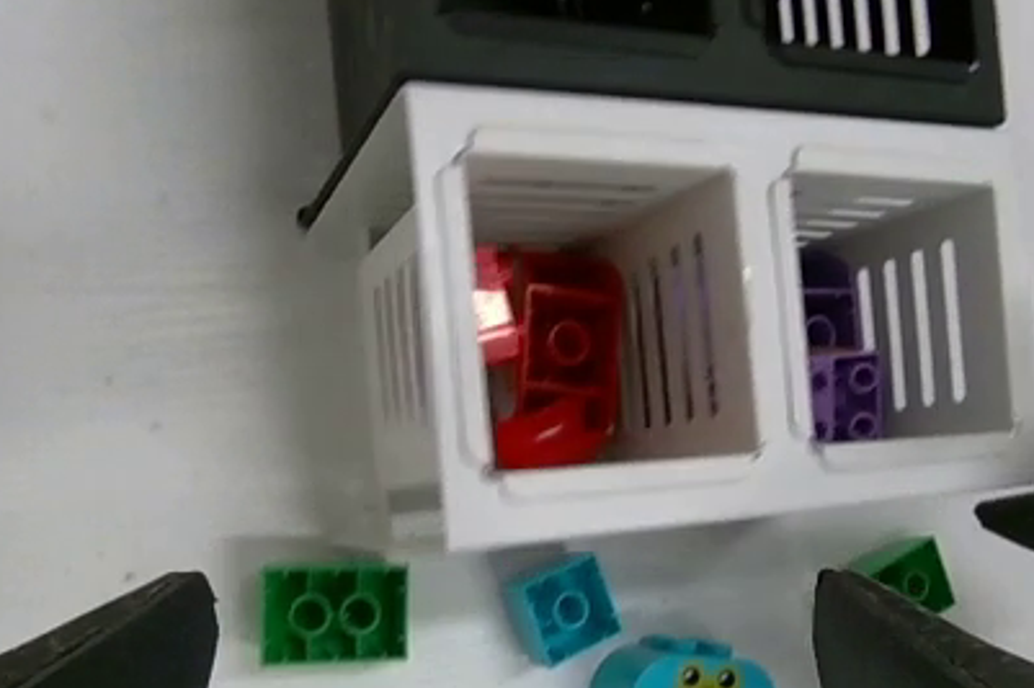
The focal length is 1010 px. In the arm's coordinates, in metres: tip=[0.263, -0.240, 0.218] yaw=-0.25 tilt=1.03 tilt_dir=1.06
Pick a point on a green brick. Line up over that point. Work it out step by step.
Green brick: pixel (328, 611)
Going straight down, the gripper lands at: (297, 582)
Offset right in the picture ~ 0.010 m
Offset up in the picture ~ -0.009 m
Picture right, in the arm's axes = (cos(yaw), sin(yaw)) = (cos(-0.25), sin(-0.25)) = (0.969, -0.247)
Picture up, in the arm's axes = (-sin(yaw), cos(yaw)) = (0.247, 0.969)
Move = offset right * picture right + offset up * picture up = 0.010 * (0.969, -0.247) + (-0.009) * (0.247, 0.969) = (0.007, -0.011) m
Goal = tip + move = (0.263, -0.240) + (0.007, -0.011) = (0.270, -0.251) m
Distance to move = sqrt(0.007**2 + (-0.011)**2) = 0.013 m
Lined up before moving (within 0.02 m)? 0.013 < 0.02, so yes
